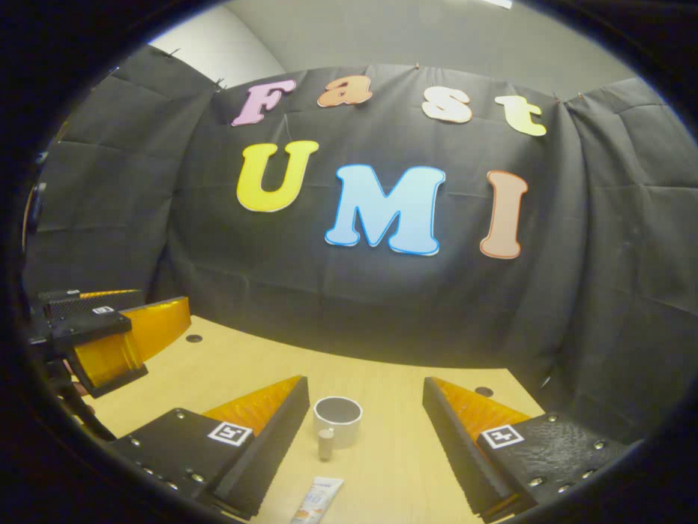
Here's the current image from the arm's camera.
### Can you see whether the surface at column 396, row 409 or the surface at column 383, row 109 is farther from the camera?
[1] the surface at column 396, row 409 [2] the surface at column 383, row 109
[2]

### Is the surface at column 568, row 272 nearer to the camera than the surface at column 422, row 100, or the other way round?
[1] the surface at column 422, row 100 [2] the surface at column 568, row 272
[2]

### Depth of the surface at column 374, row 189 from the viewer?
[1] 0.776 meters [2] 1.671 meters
[1]

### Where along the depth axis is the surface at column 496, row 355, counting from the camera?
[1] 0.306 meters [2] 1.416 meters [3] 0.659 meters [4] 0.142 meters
[3]

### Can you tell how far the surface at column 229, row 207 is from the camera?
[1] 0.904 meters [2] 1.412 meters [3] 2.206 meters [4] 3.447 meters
[1]

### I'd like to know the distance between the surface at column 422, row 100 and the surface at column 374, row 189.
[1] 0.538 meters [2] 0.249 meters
[1]

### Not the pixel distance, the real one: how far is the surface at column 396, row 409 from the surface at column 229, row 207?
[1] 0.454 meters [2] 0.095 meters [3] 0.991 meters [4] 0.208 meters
[3]

